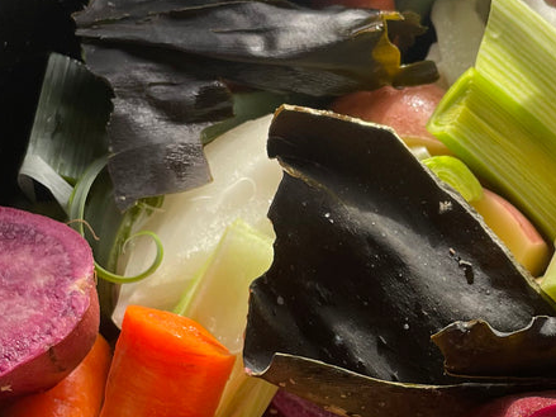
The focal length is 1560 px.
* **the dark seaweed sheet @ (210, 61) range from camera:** 38.8 centimetres
